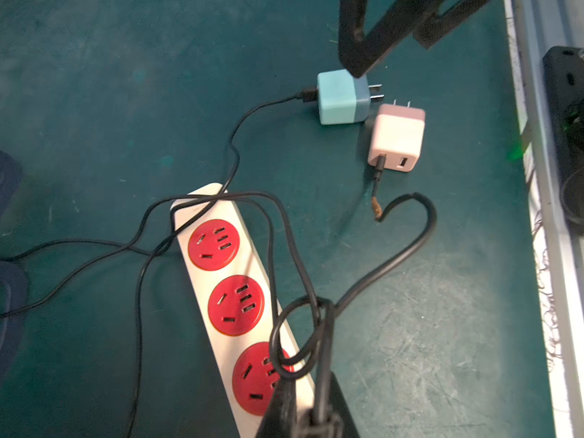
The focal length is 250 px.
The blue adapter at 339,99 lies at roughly 21.7 cm from the camera.
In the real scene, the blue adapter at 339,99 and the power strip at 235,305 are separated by 17.8 cm, point to point.
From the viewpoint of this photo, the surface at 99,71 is 28.8 cm away.
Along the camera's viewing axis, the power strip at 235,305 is 15.7 cm out.
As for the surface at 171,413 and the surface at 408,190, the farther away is the surface at 408,190.
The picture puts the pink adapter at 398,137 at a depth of 19.6 cm.
